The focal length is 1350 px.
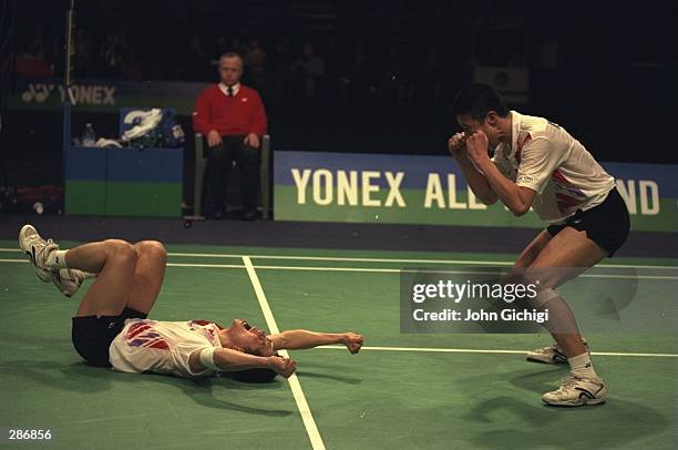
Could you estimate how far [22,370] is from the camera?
7.39 m

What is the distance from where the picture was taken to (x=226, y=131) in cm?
1368

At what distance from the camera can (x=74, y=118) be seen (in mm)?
21234

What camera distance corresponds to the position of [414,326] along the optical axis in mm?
9055

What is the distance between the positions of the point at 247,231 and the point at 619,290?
3845mm

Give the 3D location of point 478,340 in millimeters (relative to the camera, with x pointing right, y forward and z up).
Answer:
(897, 8734, -747)

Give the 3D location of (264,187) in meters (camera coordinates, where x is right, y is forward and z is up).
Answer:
(-0.77, 13.94, 0.38)

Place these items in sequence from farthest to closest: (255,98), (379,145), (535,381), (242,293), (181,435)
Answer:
(379,145), (255,98), (242,293), (535,381), (181,435)

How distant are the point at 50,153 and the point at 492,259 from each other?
887 centimetres

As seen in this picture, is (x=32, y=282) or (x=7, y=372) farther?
(x=32, y=282)

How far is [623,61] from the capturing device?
2667cm

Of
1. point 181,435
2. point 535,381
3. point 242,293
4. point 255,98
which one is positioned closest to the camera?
point 181,435

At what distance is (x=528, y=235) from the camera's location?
13539 millimetres

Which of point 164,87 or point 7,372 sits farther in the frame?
point 164,87

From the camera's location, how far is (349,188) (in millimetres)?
13742

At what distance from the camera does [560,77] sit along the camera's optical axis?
1014 inches

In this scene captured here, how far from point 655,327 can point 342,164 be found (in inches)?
199

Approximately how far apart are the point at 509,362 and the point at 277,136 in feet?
46.2

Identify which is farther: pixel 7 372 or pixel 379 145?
pixel 379 145

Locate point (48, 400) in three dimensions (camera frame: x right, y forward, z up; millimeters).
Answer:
(-1460, 6801, -882)

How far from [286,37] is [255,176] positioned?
12.2 m

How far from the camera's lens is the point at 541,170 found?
7.00 m

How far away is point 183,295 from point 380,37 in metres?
17.0
